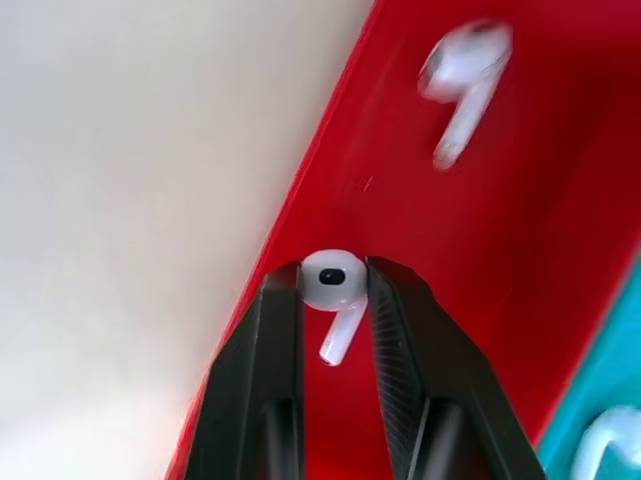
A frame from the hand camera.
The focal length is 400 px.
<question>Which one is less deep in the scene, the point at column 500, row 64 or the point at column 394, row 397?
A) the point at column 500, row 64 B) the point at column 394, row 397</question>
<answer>B</answer>
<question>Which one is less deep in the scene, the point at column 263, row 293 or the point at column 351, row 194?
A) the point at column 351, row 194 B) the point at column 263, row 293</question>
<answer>B</answer>
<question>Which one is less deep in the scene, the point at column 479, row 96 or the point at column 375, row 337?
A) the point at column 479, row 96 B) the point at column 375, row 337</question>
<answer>B</answer>
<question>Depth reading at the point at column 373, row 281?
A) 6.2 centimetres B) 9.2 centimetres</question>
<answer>B</answer>
